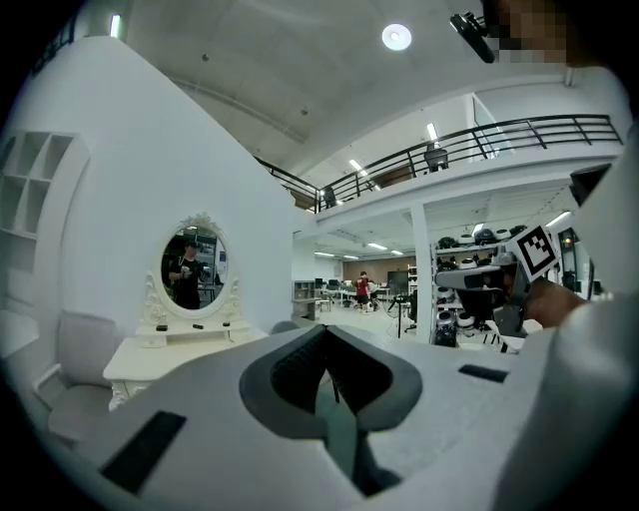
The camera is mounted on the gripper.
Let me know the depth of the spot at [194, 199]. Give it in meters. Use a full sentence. In camera coordinates, the spot at [194, 199] has a depth of 0.83 m.
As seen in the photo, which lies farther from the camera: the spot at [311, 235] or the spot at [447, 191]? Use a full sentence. Between the spot at [311, 235] and the spot at [447, 191], the greater distance from the camera belongs to the spot at [311, 235].
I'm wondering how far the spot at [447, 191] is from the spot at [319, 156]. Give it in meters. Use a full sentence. The distance separating the spot at [319, 156] and the spot at [447, 191] is roughly 3.93 m.
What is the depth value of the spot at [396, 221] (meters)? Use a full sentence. Relative to the camera, the spot at [396, 221] sits at a depth of 3.16 m.
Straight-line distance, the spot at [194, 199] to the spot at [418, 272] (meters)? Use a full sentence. Measured point to point, the spot at [194, 199] and the spot at [418, 272] are 2.79 m apart.
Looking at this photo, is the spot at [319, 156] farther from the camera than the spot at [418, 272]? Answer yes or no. Yes
